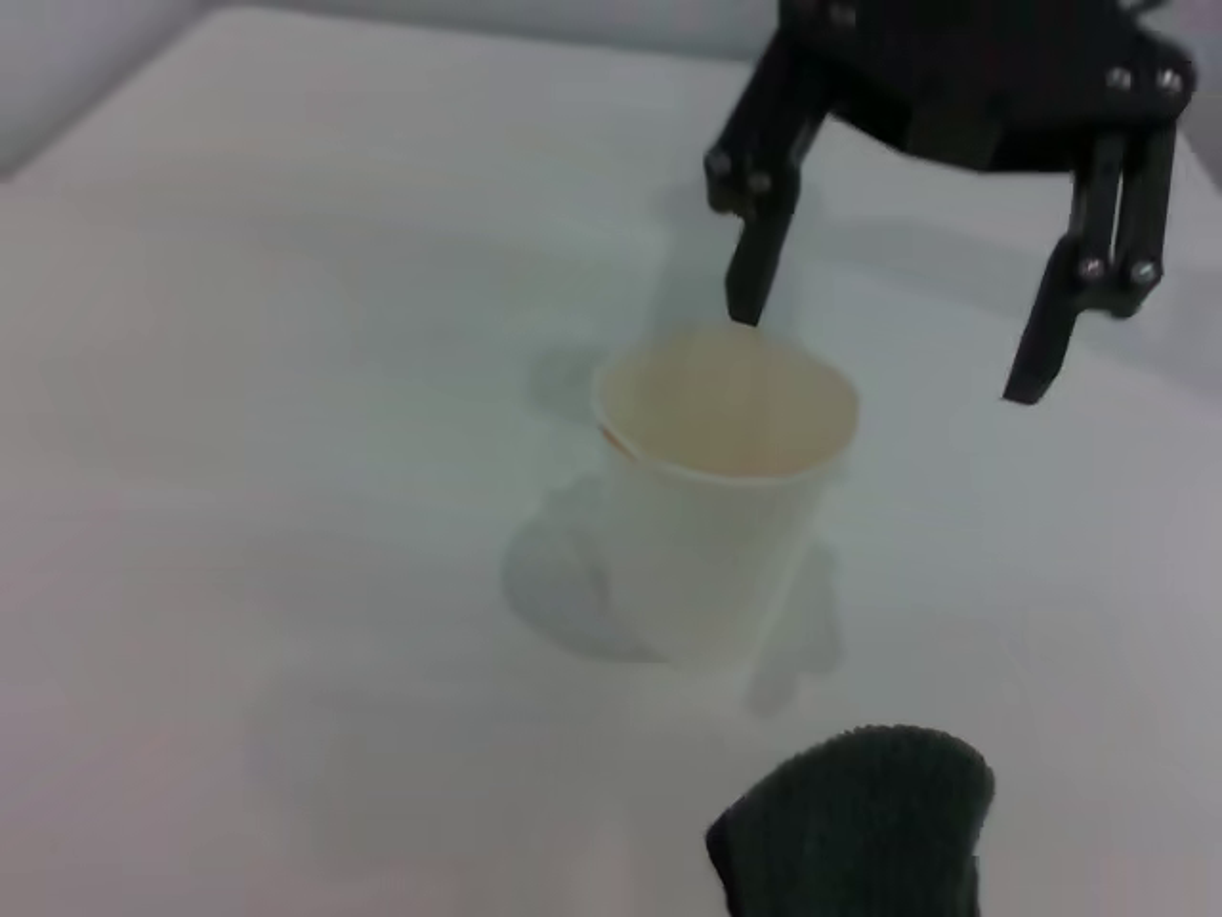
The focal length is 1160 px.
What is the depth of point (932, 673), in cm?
35.2
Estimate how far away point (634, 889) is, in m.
0.29
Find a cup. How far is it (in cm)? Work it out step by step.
Position in the image: (728, 428)
Endpoints: (632, 632), (756, 331)
Apparent size = sqrt((756 - 632)^2 + (632 - 331)^2) = 326 px
Real size: about 9.6 cm
Distance = focal length * real size / apparent size = 1160 * 9.6 / 326 = 34.2 cm
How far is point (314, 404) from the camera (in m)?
0.43
